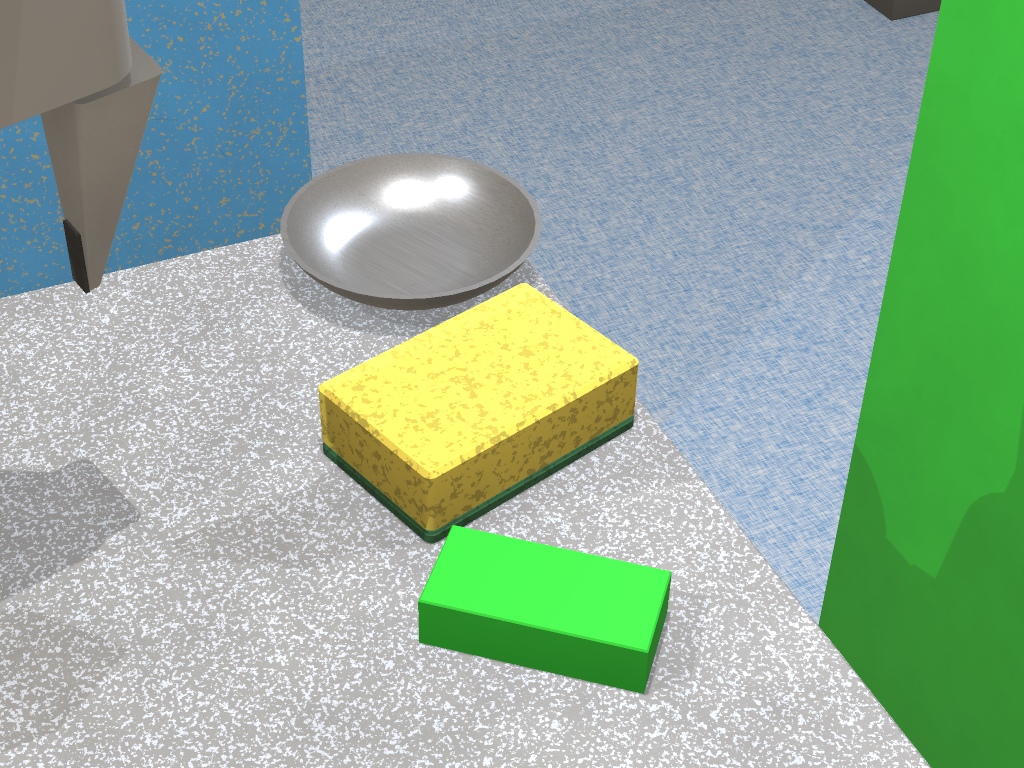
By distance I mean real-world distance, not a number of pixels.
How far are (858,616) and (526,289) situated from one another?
22.73 inches

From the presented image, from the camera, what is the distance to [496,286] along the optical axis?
789 millimetres

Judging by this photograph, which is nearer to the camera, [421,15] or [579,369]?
[579,369]

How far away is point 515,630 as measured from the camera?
23.39 inches

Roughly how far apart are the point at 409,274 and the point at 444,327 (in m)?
0.094

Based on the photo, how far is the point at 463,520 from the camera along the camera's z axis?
659mm

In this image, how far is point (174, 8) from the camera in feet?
3.519

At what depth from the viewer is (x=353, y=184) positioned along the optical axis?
2.695 feet

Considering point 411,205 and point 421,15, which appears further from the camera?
point 421,15

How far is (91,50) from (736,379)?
5.507 ft

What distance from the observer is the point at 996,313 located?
3.146 feet

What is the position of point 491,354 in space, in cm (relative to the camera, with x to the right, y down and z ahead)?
(-0.9, -1.2, 68.8)

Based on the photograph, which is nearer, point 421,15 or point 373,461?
point 373,461

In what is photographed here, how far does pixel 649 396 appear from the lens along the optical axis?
6.804 feet

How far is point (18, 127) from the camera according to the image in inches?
42.36

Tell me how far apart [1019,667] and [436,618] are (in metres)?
0.556

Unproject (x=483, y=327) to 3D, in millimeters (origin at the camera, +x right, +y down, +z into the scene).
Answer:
(-12, -24, 702)
